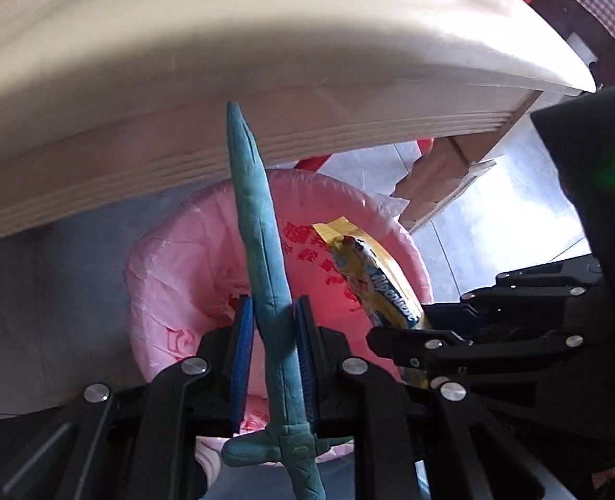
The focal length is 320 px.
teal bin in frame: 0
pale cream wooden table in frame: 1
